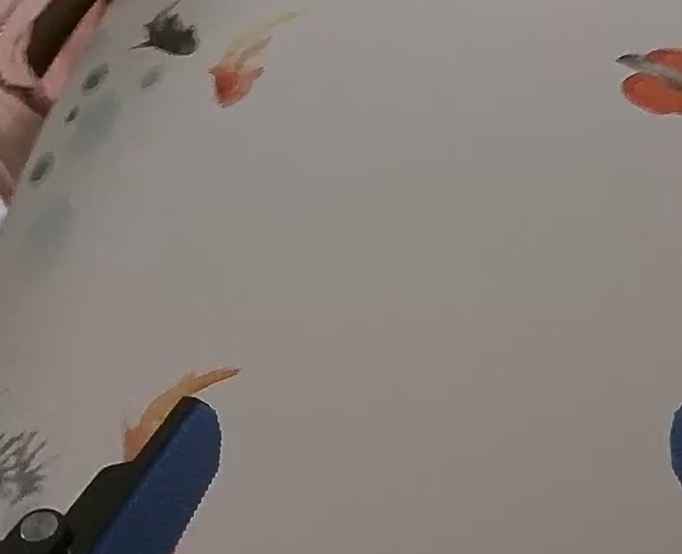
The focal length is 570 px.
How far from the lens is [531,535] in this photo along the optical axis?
229mm

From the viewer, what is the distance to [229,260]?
33.6 cm

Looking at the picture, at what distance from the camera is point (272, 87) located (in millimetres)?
416

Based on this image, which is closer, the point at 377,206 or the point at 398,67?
the point at 377,206

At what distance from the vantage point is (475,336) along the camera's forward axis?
0.939ft

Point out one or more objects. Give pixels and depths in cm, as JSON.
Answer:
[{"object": "round desk", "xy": [444, 235], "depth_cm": 32.2}, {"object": "pink cloth", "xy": [4, 33], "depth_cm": 47.9}]

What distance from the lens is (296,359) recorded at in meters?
0.295

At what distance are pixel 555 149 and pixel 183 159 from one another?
257 mm

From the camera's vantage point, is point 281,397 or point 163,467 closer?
point 163,467

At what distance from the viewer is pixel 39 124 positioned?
0.505 metres

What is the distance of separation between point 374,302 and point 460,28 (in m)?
0.259

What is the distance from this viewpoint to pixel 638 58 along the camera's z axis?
1.264 ft

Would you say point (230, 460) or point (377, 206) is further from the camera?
point (377, 206)

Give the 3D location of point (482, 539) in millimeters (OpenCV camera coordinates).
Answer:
(60, 120, 233)

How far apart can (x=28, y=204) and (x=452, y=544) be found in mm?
379

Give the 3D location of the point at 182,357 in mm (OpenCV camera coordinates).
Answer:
(-90, 44, 307)

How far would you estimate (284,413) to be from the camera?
28.1cm

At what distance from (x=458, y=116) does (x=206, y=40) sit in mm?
246
